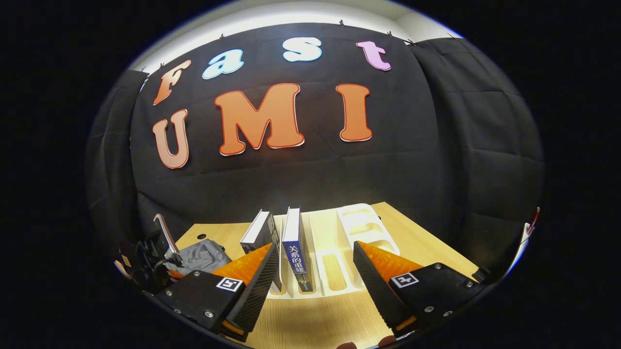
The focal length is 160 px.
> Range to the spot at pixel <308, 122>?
56.1 centimeters
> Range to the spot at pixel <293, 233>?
27.1 centimeters
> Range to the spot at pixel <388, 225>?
55.7 centimeters
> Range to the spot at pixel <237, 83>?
46.1 centimeters
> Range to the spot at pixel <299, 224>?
31.4 centimeters
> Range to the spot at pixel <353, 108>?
55.8 centimeters
